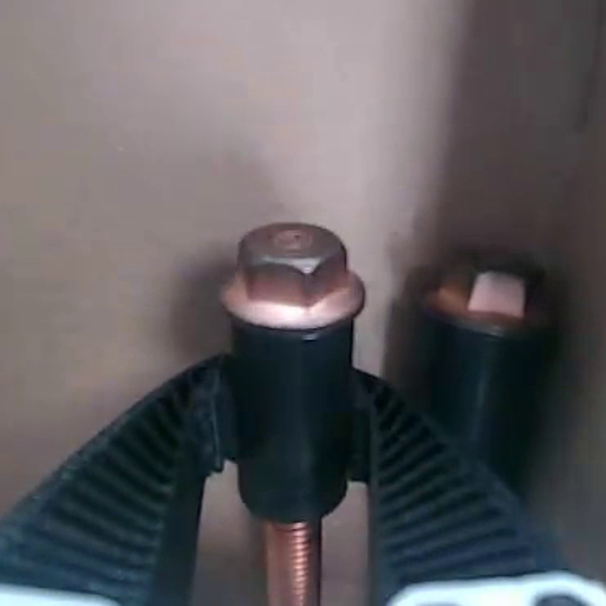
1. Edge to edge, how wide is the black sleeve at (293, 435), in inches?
~0.8 in.
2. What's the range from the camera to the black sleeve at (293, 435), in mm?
~120 mm.
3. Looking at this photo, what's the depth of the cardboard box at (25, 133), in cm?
~13.2 cm.
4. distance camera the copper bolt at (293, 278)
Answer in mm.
~108 mm.
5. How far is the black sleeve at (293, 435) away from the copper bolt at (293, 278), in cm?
~2.8 cm.
